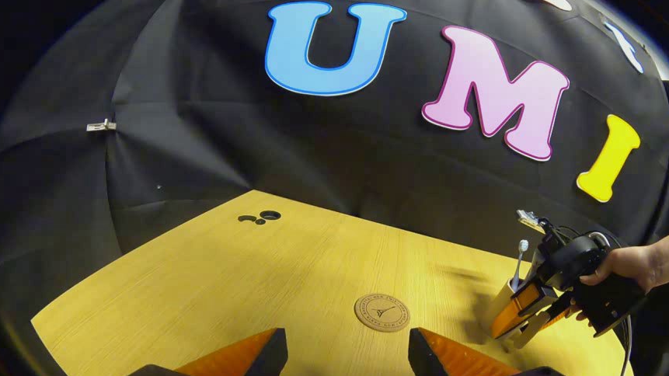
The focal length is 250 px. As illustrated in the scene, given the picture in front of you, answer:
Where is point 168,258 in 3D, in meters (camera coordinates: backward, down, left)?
(-0.350, 0.125, 0.295)

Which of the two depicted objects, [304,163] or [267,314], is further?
[304,163]

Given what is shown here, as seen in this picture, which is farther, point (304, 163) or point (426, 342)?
point (304, 163)

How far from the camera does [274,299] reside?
0.324 m

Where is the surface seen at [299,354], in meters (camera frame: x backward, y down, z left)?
(-0.231, 0.221, 0.047)

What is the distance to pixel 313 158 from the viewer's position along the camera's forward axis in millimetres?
635

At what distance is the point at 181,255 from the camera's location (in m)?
0.367

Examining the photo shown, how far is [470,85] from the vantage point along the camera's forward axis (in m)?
0.468

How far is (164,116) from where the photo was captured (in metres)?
0.565

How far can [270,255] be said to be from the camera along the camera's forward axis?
1.425 ft

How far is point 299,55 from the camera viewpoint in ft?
1.690

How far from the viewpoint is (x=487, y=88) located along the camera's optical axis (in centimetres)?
46.0

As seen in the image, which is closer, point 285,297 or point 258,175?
point 285,297

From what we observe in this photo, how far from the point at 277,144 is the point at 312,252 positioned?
13.43 inches

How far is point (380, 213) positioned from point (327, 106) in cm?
34.1

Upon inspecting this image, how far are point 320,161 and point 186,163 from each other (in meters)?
0.389

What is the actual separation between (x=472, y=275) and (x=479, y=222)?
0.183 meters
